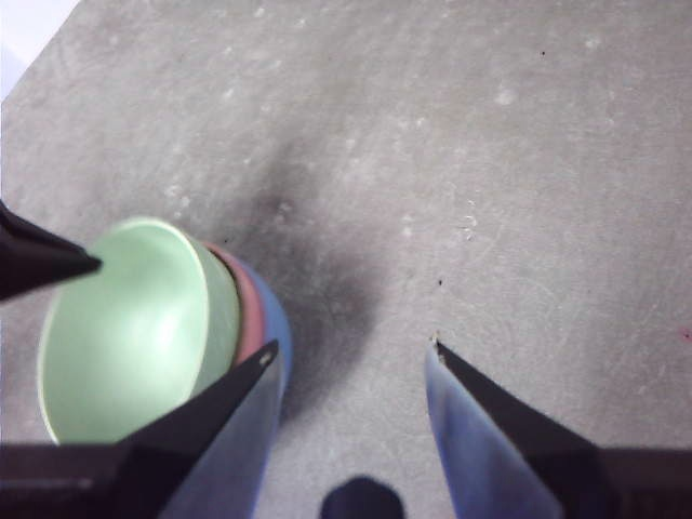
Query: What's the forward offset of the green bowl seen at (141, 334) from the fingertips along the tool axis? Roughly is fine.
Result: 18 cm
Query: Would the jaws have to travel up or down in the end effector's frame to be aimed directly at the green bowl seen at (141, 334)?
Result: down
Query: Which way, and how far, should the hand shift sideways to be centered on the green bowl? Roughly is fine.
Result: left: 15 cm
